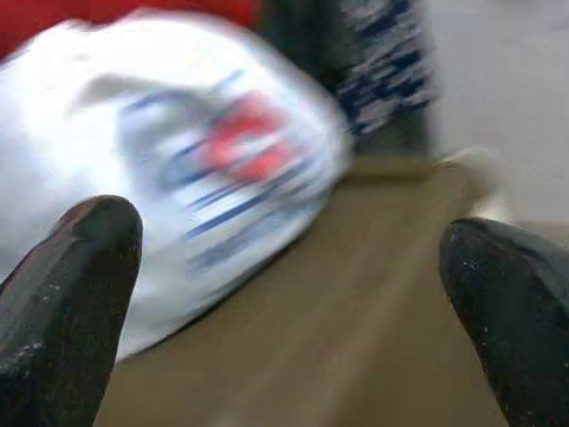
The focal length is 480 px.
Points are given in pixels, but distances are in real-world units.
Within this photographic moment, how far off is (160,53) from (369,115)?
0.772 meters

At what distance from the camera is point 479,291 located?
9.0 centimetres

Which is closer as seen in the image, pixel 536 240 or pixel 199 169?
pixel 536 240

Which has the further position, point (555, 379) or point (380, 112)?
point (380, 112)

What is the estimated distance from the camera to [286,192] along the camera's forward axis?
1.106ft

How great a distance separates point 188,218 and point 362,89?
803mm

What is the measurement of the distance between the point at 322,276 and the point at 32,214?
18.6 centimetres

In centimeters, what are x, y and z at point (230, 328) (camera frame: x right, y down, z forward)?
(-3.5, 7.3, 30.7)

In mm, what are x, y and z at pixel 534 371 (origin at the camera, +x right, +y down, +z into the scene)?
(37, 24, 74)

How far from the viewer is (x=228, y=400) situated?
0.251 metres

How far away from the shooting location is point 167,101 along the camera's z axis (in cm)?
29.5

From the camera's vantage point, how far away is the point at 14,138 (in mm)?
275

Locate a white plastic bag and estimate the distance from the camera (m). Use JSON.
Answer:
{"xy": [202, 144], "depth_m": 0.304}

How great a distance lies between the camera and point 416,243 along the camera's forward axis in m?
0.322

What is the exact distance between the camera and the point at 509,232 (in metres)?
0.085

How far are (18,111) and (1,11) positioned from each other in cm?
9.5

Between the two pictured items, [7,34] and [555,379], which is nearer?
[555,379]

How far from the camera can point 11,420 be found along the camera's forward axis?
55 mm
